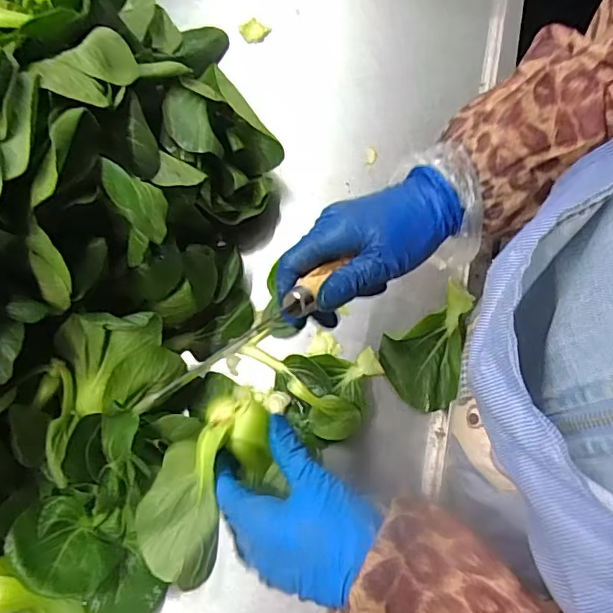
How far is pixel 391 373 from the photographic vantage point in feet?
1.565

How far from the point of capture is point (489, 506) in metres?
0.355

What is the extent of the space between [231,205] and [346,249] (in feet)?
0.586

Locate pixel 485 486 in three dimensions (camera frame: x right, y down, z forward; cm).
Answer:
(12.0, 12.0, 35.5)

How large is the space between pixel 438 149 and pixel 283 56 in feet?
0.938

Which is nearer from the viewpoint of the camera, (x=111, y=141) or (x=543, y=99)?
(x=543, y=99)

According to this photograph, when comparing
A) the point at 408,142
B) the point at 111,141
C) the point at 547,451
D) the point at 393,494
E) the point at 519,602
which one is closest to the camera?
the point at 547,451

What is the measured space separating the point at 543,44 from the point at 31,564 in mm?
471

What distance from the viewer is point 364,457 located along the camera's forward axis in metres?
0.458

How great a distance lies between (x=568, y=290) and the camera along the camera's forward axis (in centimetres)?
22.5

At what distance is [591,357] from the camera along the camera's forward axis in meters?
0.213

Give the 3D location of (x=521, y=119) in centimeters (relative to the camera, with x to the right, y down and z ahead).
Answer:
(13.1, -11.4, 32.5)

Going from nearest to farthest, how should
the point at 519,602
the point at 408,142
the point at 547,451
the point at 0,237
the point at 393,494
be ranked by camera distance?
the point at 547,451, the point at 519,602, the point at 0,237, the point at 393,494, the point at 408,142

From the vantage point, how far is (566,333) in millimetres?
225

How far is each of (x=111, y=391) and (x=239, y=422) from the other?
0.431 ft

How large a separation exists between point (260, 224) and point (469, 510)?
11.82 inches

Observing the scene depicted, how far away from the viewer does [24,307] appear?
352 millimetres

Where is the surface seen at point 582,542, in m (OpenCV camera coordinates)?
(0.101, 0.087, 0.196)

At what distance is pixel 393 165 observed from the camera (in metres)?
0.526

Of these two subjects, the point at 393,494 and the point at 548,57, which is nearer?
the point at 548,57

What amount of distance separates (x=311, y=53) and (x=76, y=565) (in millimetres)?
507

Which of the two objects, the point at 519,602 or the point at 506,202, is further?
the point at 506,202

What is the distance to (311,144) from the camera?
53.7 centimetres
